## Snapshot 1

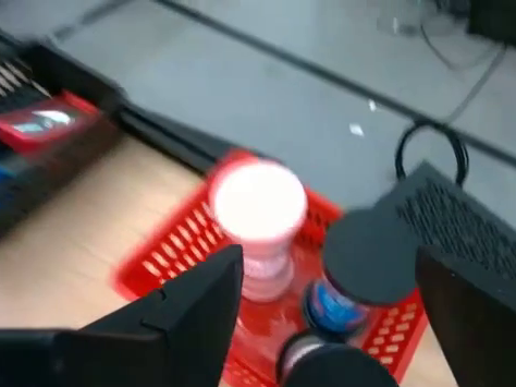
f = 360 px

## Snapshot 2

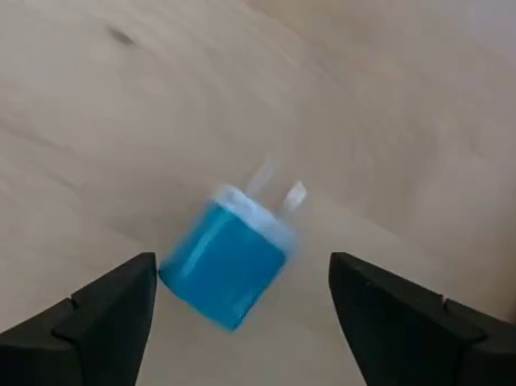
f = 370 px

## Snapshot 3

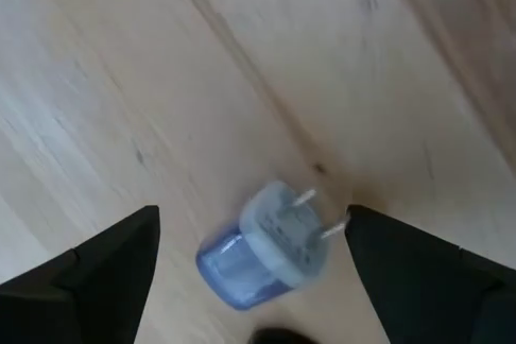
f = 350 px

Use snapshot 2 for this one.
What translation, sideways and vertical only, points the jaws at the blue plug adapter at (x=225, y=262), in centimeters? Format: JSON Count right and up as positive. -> {"right_cm": -0.5, "up_cm": 0.1}
